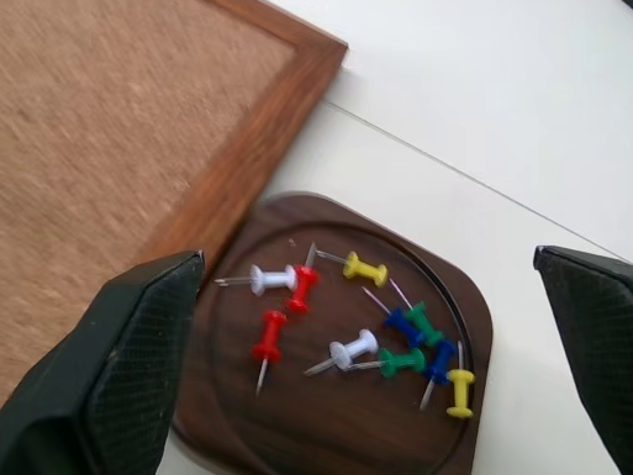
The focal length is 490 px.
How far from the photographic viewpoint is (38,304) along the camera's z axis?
0.399ft

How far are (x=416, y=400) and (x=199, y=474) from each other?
0.067m

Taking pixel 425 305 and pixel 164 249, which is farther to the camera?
pixel 425 305

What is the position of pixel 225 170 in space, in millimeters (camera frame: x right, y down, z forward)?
(-30, -22, 159)

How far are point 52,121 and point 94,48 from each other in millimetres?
37

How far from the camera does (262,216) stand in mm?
158

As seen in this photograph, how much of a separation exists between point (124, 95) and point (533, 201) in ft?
0.615

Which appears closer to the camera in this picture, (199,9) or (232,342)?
(232,342)

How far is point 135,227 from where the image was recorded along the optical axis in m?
0.140

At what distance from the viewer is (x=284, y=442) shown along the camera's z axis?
13.1cm

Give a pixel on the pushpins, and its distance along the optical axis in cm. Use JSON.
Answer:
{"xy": [360, 347], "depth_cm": 15.4}

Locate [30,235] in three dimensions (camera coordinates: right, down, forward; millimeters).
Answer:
(-76, -1, 129)

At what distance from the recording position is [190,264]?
9.4 cm

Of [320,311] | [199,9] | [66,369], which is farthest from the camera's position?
[199,9]

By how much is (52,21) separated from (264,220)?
0.105 meters

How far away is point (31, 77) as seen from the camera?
15.5 centimetres

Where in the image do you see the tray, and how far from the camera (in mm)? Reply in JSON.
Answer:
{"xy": [341, 449], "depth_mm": 136}

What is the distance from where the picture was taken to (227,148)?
0.541ft

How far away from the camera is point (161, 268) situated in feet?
0.285
